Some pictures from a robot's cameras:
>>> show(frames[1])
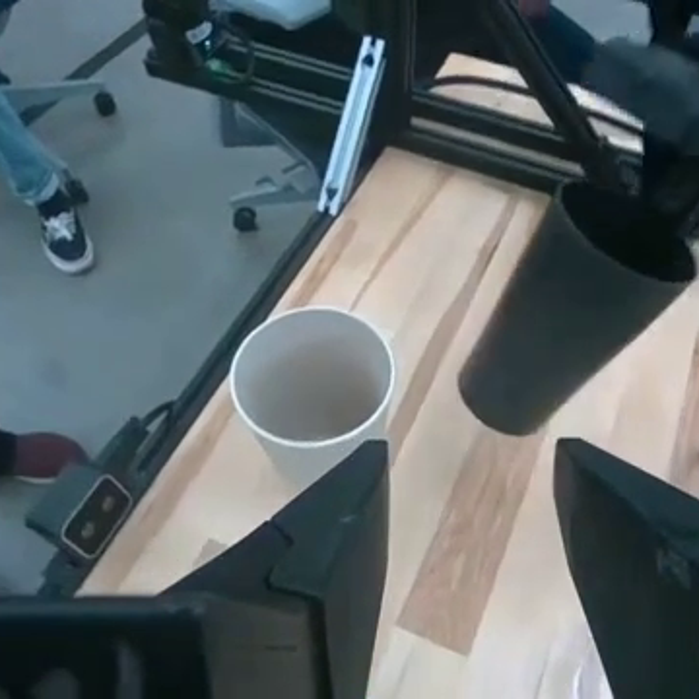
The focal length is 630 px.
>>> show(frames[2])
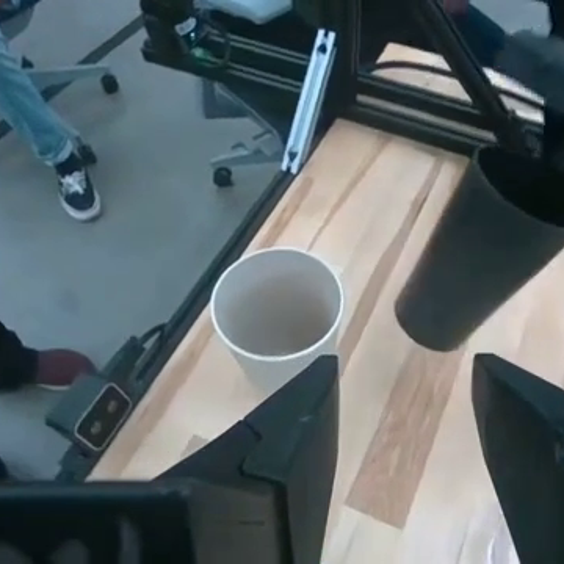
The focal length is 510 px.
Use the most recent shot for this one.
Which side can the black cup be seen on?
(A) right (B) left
(A)
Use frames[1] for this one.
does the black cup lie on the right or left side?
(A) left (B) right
(B)
